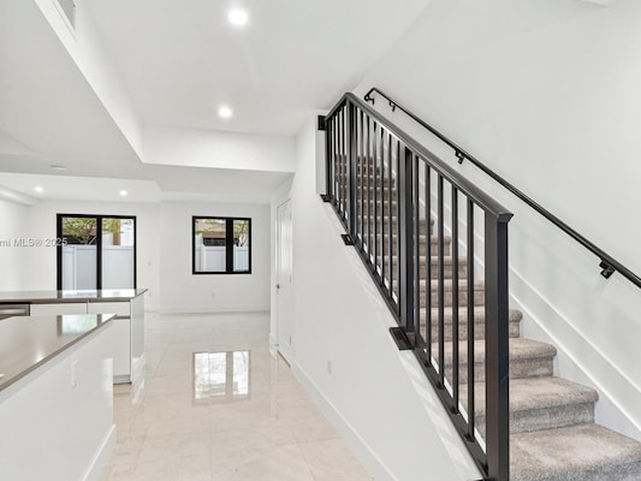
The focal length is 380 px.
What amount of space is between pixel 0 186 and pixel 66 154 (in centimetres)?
418

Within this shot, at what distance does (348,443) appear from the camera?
2.58 meters

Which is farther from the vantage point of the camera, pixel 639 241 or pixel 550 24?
pixel 550 24

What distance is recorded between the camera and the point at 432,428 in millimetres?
1647

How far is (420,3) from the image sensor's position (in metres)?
2.06

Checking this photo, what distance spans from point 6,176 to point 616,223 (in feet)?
23.3

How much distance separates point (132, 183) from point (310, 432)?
5192 millimetres

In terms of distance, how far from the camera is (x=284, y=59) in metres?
2.59

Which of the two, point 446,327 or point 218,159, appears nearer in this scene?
point 446,327

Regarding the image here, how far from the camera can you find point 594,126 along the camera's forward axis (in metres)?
2.11

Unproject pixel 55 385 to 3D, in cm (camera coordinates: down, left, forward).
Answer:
(65, 119, 162)

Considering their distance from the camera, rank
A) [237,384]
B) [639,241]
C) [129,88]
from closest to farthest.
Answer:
[639,241] → [129,88] → [237,384]

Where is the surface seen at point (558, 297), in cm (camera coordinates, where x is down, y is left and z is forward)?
(34, -139, 230)

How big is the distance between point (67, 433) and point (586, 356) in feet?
8.83

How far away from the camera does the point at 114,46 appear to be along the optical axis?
7.47 feet

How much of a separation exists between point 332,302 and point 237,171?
1.90m

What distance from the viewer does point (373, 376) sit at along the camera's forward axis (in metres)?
2.23

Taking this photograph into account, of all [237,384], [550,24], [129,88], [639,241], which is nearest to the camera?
[639,241]

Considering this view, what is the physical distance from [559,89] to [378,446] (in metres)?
2.32

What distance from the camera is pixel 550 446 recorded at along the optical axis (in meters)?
1.78

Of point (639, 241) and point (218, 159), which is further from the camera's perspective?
point (218, 159)

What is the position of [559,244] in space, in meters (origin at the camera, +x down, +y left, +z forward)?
(0.03, -1.39, 2.29)

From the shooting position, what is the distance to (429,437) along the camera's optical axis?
1.67 meters
